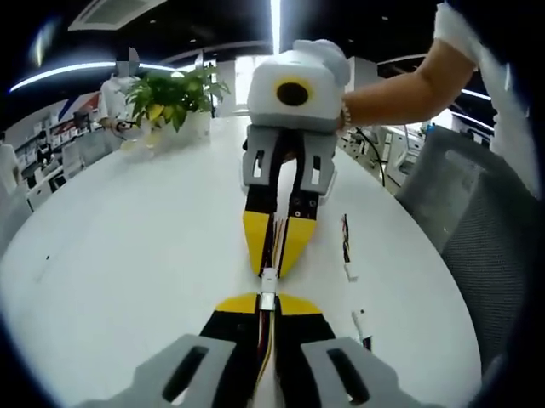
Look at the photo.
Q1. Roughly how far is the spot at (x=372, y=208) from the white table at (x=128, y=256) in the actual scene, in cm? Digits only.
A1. 33.2

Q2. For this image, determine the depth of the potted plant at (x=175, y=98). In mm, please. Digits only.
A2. 437

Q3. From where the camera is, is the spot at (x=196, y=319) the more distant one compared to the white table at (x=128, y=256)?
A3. no

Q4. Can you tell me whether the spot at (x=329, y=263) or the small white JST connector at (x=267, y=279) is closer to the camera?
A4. small white JST connector at (x=267, y=279)

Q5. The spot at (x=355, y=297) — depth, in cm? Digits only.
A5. 12.6

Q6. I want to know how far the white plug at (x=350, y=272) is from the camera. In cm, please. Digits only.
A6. 14.8

